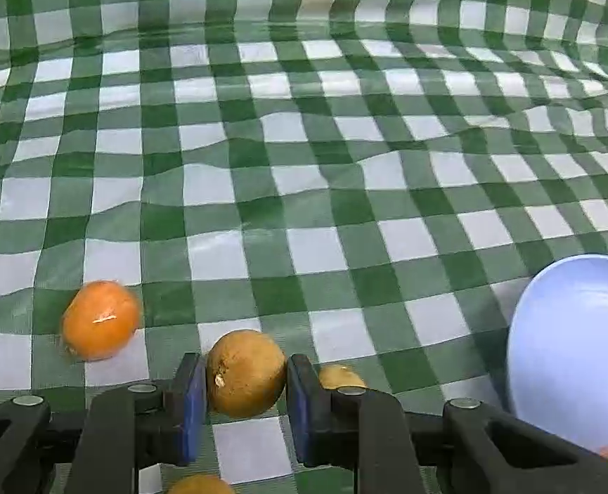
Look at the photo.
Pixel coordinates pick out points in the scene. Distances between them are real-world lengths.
* **range the spot at pixel (44, 363) to the spot at pixel (511, 236):** 309 millimeters.
* **distance the spot at pixel (88, 480) to the spot at pixel (606, 178):** 477 millimeters.
* **depth margin the spot at pixel (511, 236) over the spot at pixel (88, 480):** 287 millimeters.
* **depth to the spot at pixel (150, 109):** 388 millimeters.
* **depth at the spot at pixel (606, 178):** 417 millimeters.
